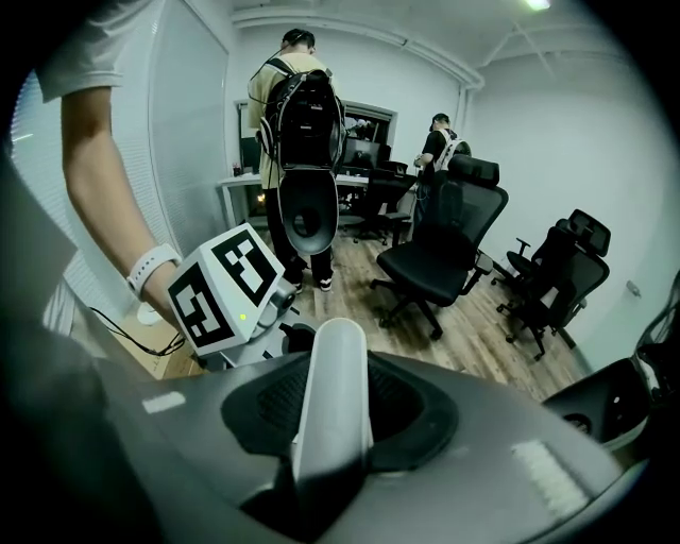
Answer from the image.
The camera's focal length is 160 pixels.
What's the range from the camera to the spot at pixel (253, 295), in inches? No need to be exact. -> 4 inches
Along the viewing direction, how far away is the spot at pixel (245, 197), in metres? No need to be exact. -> 2.06 metres
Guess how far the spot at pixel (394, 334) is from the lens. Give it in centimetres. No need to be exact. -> 102 centimetres
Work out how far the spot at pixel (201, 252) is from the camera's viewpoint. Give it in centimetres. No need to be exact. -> 8 centimetres
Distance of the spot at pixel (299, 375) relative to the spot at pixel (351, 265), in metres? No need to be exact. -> 1.54 metres
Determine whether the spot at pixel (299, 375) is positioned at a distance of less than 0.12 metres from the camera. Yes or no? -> Yes
